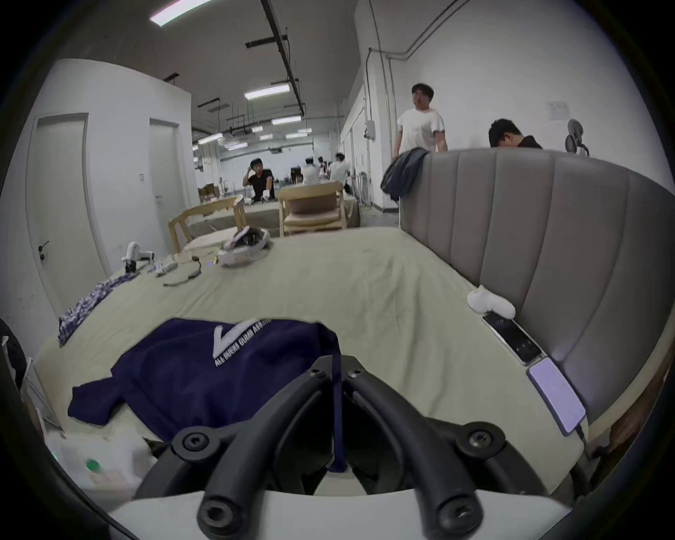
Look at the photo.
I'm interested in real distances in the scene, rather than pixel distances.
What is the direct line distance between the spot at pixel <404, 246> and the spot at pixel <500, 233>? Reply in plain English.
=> It comes to 43.1 centimeters.
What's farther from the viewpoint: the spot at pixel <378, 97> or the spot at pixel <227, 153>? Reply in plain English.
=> The spot at pixel <227, 153> is further away.
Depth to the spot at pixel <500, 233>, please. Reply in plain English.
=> 36.1 centimeters from the camera.
